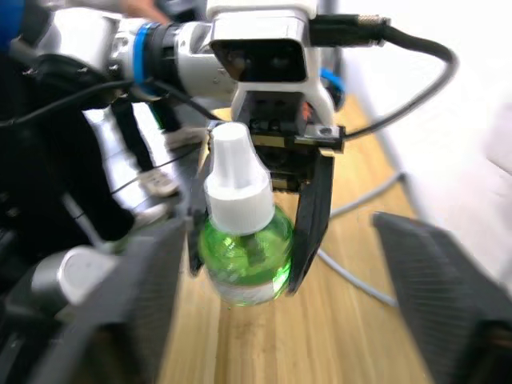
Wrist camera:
- width of the white cap in scene: 0.02 m.
- camera range to the white cap: 0.11 m.
- the white cap span: 0.04 m.
